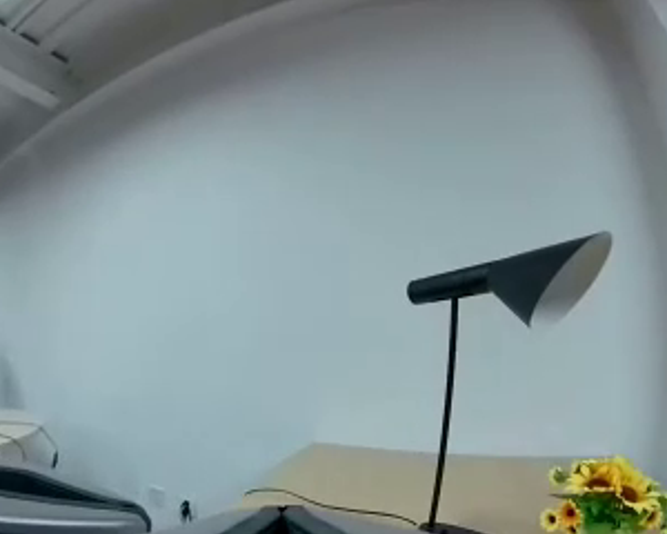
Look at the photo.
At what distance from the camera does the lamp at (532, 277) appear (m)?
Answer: 0.367 m
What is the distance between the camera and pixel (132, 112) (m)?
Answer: 1.533 m
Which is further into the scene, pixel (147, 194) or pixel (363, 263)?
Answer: pixel (147, 194)
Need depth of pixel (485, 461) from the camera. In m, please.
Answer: 0.818 m
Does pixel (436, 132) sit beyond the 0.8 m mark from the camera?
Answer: yes
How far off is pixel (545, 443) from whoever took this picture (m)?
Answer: 0.839 m
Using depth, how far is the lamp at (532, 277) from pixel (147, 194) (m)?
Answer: 1.517 m
